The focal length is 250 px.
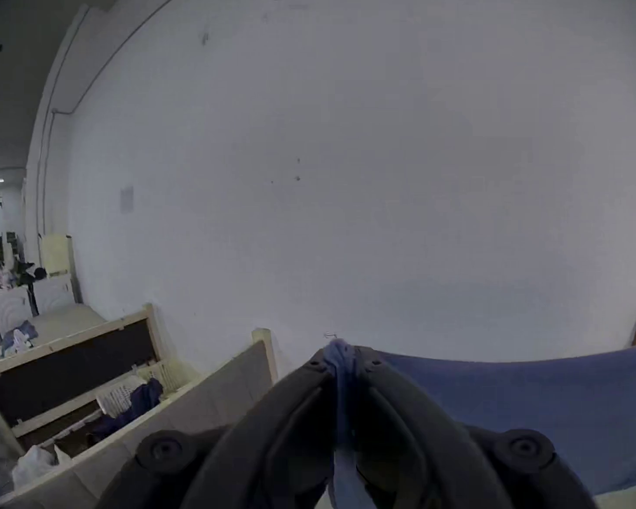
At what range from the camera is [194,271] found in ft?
3.537

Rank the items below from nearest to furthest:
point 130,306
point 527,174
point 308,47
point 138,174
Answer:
point 527,174
point 308,47
point 138,174
point 130,306

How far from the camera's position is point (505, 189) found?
0.538 m

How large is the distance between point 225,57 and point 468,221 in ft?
3.946

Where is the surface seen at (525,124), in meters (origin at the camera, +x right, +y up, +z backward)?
(0.583, 0.374, -0.472)

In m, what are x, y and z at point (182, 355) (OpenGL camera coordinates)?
(-0.817, -0.598, -1.269)

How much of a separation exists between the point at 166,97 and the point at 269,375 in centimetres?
151.8

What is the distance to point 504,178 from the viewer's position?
1.754 ft

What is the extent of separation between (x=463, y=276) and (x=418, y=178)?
31.2cm

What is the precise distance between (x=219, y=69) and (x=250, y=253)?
863mm

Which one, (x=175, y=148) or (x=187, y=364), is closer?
(x=175, y=148)

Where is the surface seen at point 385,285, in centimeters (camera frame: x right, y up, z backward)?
(20.3, -9.4, -73.0)

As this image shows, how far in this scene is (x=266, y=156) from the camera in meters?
0.829

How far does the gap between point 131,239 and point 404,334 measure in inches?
65.11

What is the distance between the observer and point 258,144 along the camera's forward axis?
32.86 inches

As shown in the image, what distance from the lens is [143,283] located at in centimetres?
133.7

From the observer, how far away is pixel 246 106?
83.6 centimetres

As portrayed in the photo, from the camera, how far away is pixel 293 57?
724mm

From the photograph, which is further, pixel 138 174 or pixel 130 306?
pixel 130 306

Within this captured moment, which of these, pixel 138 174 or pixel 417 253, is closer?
pixel 417 253

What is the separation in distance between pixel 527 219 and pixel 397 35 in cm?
70.9

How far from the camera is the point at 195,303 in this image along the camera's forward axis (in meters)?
1.116

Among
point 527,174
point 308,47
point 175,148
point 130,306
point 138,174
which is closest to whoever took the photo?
point 527,174
